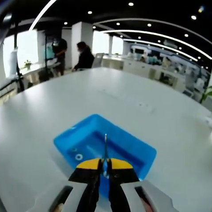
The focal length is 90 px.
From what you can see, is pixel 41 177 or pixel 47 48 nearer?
pixel 41 177

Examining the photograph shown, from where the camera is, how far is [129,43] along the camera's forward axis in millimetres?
4947

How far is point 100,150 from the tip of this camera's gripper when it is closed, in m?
0.085

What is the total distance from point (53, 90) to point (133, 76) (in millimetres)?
656

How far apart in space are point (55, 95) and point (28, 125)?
8.54 inches

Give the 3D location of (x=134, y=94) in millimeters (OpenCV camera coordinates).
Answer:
(150, -60, 468)

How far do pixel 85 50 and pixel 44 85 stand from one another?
1385 millimetres

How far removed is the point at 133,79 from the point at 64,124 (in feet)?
2.031

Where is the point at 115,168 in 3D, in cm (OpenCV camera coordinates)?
(1.0, 5.9, 7.5)

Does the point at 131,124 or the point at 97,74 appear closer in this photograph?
the point at 131,124

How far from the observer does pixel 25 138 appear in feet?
0.625

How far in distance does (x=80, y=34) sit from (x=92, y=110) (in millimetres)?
3824

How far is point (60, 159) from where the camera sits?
16.6cm

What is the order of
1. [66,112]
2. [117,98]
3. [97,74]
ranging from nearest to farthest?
1. [66,112]
2. [117,98]
3. [97,74]

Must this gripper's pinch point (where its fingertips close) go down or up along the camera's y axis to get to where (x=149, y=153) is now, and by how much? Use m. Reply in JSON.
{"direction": "down", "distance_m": 0.021}

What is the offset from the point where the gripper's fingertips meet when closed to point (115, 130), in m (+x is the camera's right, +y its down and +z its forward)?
(0.019, -0.017, 0.078)

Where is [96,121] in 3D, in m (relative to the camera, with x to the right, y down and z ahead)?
(-0.025, 0.039, 0.229)

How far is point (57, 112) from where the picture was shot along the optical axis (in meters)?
0.305

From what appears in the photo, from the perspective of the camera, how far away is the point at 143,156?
0.542 ft

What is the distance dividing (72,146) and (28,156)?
127mm

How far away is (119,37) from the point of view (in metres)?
4.869

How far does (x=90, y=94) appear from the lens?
16.97 inches

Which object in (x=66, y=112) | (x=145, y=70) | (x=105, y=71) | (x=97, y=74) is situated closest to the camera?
(x=66, y=112)

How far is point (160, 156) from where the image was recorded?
185 millimetres

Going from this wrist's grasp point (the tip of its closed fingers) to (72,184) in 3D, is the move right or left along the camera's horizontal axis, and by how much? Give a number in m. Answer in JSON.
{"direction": "left", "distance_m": 0.025}

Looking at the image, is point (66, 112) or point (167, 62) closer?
point (66, 112)

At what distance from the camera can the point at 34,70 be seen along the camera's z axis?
1.391 metres
